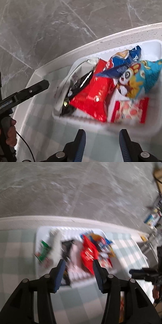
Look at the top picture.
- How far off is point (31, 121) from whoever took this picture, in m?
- Maybe 0.473 metres.
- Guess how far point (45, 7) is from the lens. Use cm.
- 26.7 centimetres, roughly.
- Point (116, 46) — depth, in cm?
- Estimated at 28.7 centimetres.
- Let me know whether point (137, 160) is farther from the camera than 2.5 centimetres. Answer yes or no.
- yes
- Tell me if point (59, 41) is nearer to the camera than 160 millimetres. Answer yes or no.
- no
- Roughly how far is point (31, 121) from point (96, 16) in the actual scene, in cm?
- The distance is about 47.3 centimetres.
